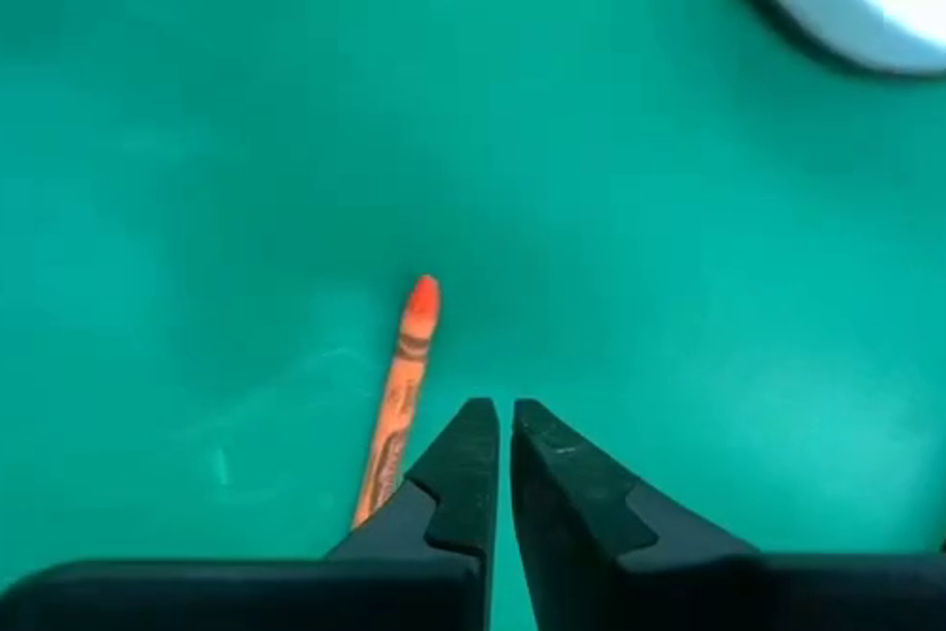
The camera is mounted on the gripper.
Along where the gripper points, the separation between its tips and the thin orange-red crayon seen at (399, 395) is 2.0 inches.
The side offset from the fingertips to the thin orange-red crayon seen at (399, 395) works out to 1.0 inches left.
